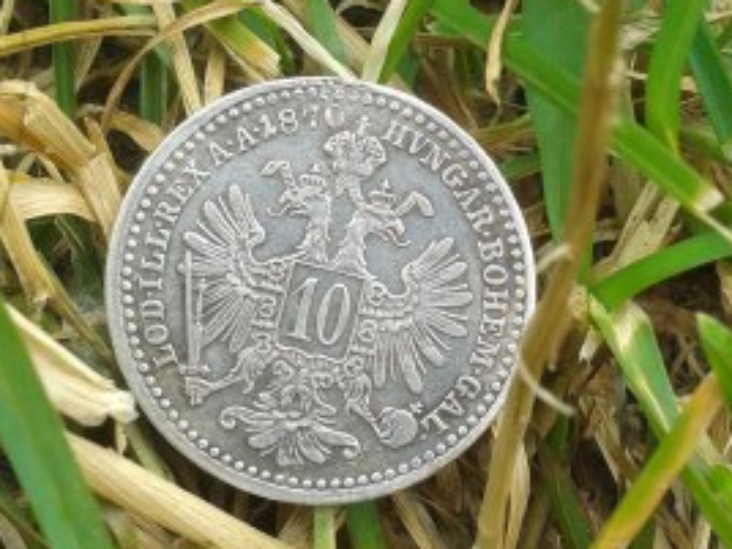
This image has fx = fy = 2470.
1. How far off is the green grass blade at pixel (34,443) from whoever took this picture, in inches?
3.6 in
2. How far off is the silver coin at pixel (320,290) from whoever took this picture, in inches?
4.2 in
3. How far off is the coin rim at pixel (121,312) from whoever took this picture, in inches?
4.1 in
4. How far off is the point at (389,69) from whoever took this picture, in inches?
4.2 in
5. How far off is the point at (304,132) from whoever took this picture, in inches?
4.2 in
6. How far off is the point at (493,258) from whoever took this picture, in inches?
4.2 in
